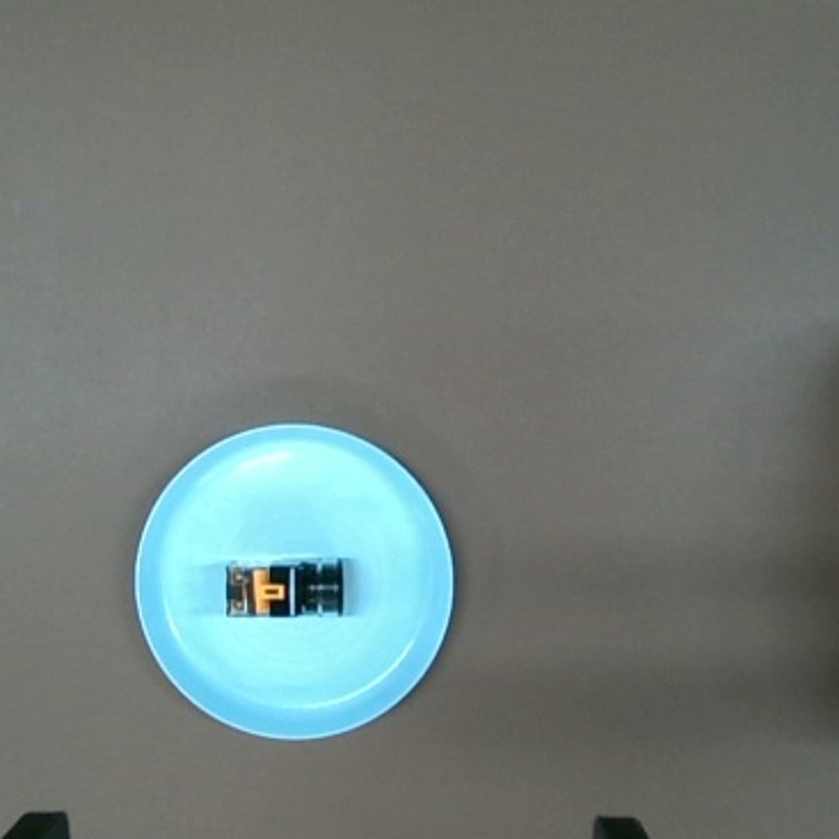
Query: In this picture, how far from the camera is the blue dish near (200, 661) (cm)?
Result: 54 cm
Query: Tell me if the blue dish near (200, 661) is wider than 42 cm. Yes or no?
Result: no
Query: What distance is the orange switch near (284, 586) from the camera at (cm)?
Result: 50 cm
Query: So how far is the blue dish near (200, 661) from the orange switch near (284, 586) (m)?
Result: 0.08 m
